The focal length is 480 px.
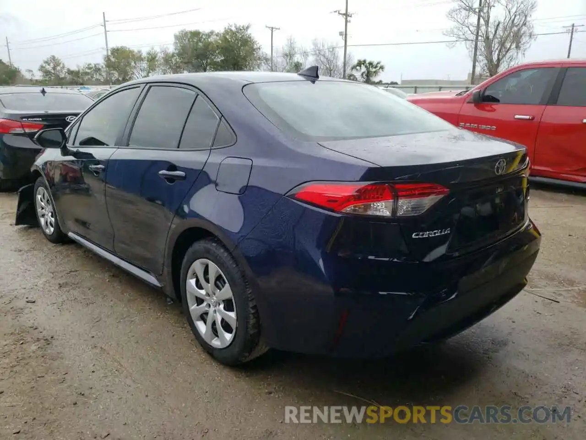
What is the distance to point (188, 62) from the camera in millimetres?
48562

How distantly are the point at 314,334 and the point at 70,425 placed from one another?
3.89 ft

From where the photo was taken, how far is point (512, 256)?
2381 millimetres

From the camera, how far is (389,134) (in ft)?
8.45

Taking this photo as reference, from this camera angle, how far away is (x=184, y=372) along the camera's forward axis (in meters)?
2.57

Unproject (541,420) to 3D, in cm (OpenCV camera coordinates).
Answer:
(114, 92, 219)

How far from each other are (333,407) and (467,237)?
3.36 ft

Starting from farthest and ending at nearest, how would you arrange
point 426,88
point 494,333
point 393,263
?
point 426,88, point 494,333, point 393,263

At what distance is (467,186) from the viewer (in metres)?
2.11

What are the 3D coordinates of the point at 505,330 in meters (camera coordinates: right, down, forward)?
(1.33, 0.69, 3.01)

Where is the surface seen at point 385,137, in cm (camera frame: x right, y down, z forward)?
(48, -43, 248)

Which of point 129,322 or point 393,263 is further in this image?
point 129,322

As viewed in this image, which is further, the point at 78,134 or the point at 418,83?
the point at 418,83

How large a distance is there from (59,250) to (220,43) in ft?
162

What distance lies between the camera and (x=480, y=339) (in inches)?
114

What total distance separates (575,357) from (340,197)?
5.87 feet

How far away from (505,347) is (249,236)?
1.70m

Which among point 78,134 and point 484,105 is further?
point 484,105

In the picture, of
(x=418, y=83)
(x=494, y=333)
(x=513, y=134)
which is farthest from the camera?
(x=418, y=83)

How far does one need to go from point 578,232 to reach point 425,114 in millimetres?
2717

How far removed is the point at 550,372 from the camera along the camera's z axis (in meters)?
2.55

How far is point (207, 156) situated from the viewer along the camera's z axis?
2.56 m

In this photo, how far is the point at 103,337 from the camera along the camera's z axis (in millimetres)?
2947
